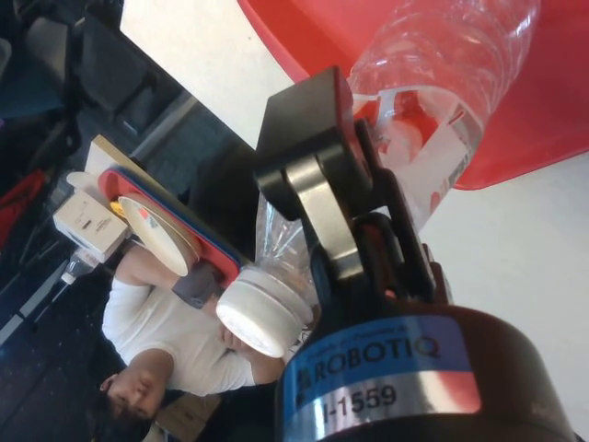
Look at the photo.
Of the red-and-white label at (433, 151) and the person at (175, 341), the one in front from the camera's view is the red-and-white label.
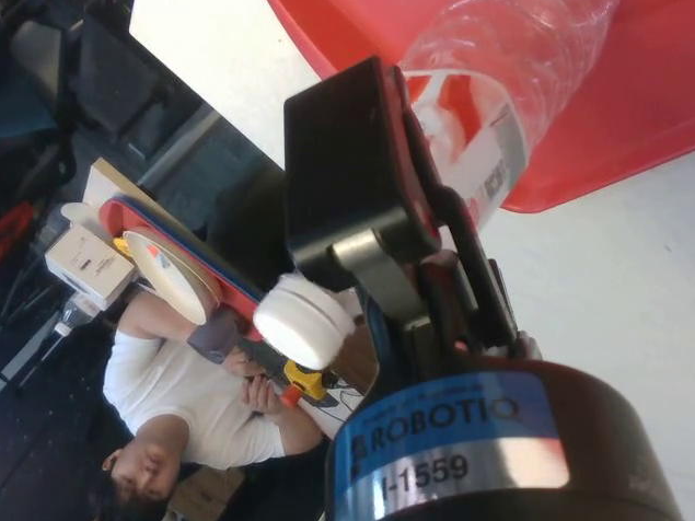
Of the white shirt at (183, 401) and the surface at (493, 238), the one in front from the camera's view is the surface at (493, 238).
